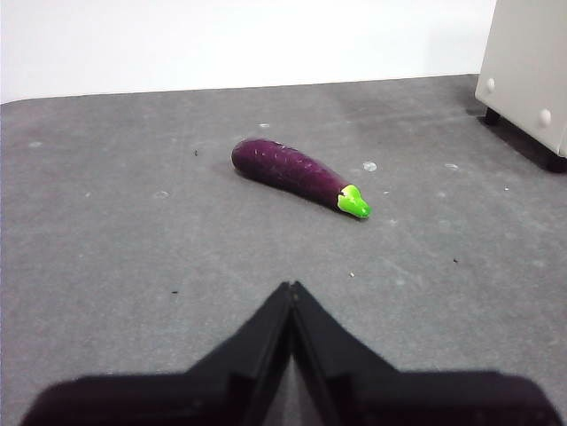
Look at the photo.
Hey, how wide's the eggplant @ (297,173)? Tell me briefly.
Maybe 4cm.

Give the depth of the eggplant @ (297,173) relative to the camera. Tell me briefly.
Roughly 39cm.

